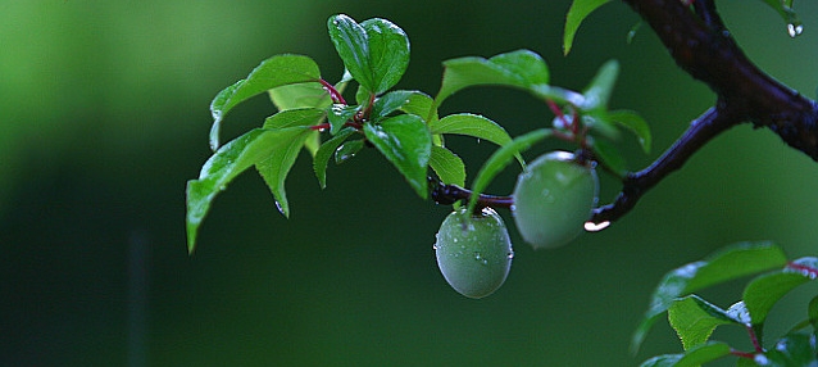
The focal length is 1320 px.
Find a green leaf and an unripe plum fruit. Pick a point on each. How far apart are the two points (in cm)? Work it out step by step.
Green leaf: pixel (708, 277), depth ≈ 36.8 cm
Unripe plum fruit: pixel (554, 199), depth ≈ 39.6 cm
Offset in the image plane ≈ 4.5 cm
Depth offset = 39.6 - 36.8 = 2.8 cm
Distance = √(offset in the image plane² + depth offset²) = √(4.5² + 2.8²) = 5.3 cm
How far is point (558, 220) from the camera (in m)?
0.40
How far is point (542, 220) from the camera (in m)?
0.40
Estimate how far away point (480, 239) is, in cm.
47.7
